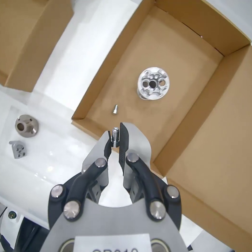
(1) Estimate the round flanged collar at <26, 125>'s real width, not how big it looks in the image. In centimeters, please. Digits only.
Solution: 6.0
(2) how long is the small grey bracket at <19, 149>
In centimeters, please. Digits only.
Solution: 4.6
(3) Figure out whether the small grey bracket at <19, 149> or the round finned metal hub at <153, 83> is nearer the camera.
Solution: round finned metal hub
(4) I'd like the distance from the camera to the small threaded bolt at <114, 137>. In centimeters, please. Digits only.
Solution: 12.0
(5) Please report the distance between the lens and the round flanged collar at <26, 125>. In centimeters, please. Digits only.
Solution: 26.1
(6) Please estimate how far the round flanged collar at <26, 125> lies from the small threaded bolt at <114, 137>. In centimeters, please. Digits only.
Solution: 25.6
